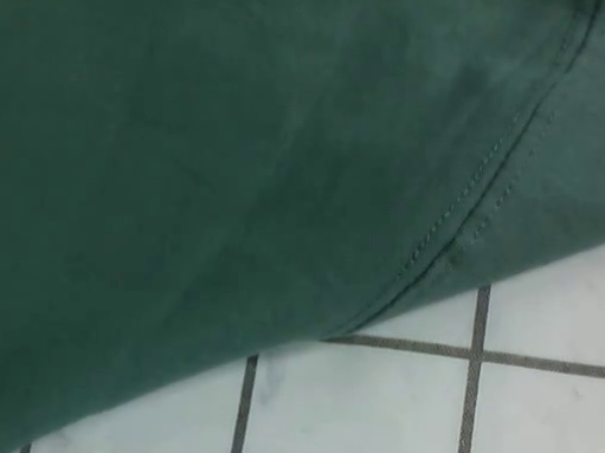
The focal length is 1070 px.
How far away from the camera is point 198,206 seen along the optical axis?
24.6 centimetres

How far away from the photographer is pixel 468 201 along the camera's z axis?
23.8 cm

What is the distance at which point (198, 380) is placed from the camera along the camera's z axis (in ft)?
0.790

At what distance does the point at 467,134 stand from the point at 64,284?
0.319 ft

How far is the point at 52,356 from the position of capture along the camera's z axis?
0.243 m

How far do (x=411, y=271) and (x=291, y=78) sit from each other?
2.06 inches

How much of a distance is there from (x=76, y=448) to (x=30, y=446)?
11 millimetres

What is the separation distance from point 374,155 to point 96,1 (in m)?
0.079

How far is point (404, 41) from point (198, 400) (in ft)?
0.306

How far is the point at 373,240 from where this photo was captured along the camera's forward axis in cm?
24.0

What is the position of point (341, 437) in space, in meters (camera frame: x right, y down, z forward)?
(0.009, 0.046, 0.233)

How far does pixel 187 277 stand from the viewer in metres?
0.244

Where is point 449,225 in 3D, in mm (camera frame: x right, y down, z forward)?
(32, 0, 238)

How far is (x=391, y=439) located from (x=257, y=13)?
104mm

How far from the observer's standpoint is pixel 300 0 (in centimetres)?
25.6

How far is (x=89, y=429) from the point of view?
0.241 meters

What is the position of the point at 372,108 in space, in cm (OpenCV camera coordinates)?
(1.6, -2.6, 24.5)

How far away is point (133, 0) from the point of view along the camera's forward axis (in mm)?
262
